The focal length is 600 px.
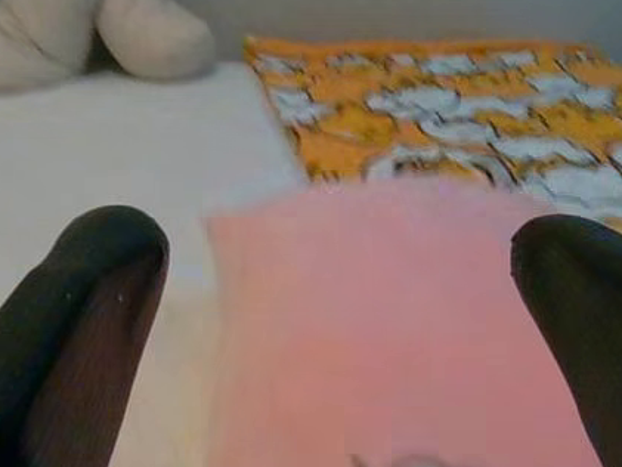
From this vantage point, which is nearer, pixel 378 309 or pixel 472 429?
pixel 472 429

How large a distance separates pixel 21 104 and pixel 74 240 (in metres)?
0.94

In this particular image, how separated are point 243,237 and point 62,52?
31.14 inches

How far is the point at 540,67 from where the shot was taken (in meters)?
1.13

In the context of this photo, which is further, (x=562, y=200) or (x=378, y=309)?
(x=562, y=200)

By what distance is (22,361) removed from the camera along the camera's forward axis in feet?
0.20

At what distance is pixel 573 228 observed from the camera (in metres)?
0.10

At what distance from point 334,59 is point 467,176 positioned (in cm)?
54.6

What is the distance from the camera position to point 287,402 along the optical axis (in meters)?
0.24

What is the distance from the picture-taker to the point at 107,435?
0.08 meters

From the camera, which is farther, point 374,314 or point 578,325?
point 374,314

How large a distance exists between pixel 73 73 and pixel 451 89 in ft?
2.16

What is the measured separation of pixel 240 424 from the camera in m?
0.25

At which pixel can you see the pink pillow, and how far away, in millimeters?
[399,343], 245 millimeters

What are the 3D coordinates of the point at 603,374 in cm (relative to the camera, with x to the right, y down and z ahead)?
(3.9, 1.9, 8.2)

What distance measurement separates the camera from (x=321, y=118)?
34.01 inches

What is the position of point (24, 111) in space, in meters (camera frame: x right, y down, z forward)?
(-0.429, -0.182, 0.886)

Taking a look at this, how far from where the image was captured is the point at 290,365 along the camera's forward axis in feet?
0.83
